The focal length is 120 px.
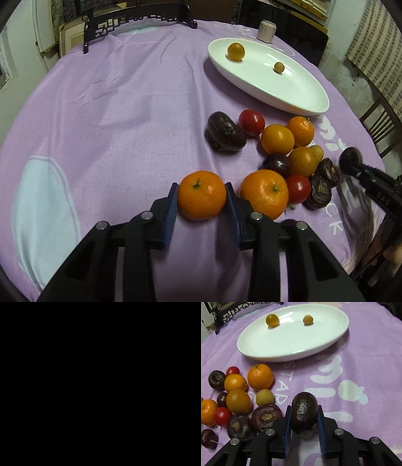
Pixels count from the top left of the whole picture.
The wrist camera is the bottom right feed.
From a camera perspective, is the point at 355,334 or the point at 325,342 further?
the point at 355,334

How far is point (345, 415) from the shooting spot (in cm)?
12.8

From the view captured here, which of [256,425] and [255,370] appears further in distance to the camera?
[255,370]

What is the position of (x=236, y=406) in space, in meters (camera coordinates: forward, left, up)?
(0.141, 0.086, -0.031)

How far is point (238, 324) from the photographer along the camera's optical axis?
441 mm

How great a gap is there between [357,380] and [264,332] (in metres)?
0.263

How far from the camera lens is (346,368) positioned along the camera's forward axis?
170 millimetres

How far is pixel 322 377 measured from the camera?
172mm

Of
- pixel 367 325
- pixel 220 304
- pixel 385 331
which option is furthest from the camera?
pixel 220 304

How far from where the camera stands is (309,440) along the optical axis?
0.404 ft

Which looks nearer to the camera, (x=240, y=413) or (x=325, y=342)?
(x=240, y=413)

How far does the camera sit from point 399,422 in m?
0.103

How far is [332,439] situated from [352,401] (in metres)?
0.078

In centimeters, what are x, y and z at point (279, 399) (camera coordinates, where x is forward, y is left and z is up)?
(16.4, 3.1, -2.1)

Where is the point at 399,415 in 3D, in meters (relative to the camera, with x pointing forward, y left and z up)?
(0.108, -0.119, -0.040)

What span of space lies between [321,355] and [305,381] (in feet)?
0.199

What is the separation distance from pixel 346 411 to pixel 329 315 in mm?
248

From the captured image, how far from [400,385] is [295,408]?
0.150 metres

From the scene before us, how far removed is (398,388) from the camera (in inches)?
5.06

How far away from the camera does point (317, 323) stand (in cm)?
26.8

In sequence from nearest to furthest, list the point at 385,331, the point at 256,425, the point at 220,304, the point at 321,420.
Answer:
the point at 321,420 → the point at 256,425 → the point at 385,331 → the point at 220,304

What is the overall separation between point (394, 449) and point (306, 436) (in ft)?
0.340

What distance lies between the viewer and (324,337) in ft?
0.733
